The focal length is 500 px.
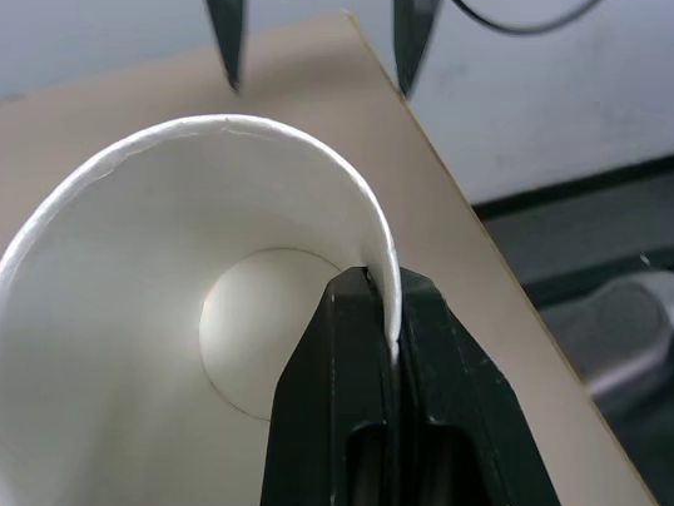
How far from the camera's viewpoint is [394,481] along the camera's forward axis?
0.061 metres

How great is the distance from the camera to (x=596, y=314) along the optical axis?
0.453 metres

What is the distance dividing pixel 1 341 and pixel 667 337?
0.456 m

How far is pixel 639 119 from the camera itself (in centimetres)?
98.8

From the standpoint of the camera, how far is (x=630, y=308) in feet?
1.390

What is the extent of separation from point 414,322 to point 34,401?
6.2 centimetres

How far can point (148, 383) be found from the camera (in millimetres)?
116

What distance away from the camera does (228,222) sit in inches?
4.75

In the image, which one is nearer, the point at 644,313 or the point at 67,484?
the point at 67,484

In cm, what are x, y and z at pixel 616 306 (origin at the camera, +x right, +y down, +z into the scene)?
(24.4, 4.6, 43.5)

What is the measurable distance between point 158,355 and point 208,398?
0.064 feet

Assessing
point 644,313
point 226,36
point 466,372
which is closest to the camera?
point 466,372

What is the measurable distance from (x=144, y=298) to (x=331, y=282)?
5.9 cm

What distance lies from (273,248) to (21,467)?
0.079 meters

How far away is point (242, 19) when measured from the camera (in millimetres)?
172

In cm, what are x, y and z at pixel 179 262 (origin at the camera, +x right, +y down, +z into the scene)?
(-3.9, 0.2, 12.2)

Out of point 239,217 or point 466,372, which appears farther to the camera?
point 239,217

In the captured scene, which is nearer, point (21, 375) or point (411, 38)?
point (21, 375)

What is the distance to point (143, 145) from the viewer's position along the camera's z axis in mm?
74

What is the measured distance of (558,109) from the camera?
0.932 metres

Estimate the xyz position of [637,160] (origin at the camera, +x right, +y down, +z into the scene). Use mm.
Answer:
(648, -200, 1074)

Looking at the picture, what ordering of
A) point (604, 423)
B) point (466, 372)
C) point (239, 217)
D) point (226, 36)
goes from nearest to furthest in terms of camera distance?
point (466, 372)
point (239, 217)
point (226, 36)
point (604, 423)
